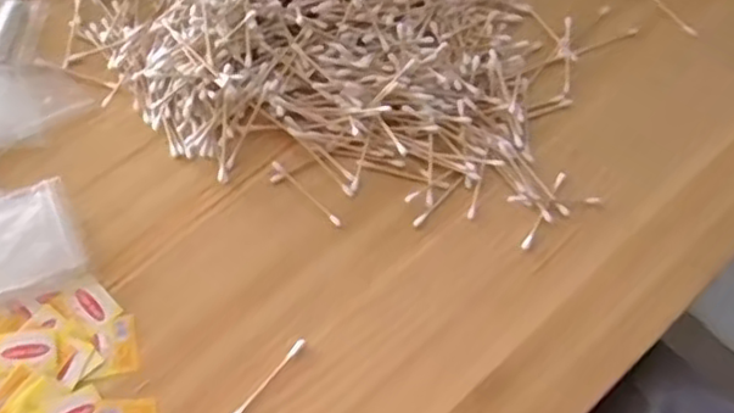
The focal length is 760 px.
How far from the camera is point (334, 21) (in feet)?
1.885

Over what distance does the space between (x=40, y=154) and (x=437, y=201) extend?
0.281 m

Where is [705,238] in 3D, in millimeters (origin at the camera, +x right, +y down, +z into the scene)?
(233, 22, 549)

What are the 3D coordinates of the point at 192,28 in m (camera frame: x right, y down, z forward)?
(-0.127, -0.130, 0.547)

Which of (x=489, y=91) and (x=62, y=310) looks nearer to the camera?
(x=62, y=310)

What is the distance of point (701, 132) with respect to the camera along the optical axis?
1.884 ft

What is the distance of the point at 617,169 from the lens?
1.834 feet

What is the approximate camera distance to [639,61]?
596 millimetres

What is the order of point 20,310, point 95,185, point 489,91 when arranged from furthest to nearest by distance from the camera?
point 489,91, point 95,185, point 20,310

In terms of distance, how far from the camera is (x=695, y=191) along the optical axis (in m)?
0.560

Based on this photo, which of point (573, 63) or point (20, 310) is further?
point (573, 63)

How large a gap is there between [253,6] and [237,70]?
0.049 m

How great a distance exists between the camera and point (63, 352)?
18.35 inches

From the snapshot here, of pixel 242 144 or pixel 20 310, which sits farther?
pixel 242 144

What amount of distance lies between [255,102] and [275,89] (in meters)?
0.018

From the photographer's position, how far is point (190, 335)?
0.484m

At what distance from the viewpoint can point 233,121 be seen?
1.798 ft

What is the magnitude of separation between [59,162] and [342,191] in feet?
0.659

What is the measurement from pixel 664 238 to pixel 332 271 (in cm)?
23.0

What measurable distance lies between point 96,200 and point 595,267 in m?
0.347

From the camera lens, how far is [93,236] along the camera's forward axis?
1.666ft

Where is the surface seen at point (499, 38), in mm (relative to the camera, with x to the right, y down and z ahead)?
(99, -126, 581)

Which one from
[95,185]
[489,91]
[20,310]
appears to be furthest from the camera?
[489,91]
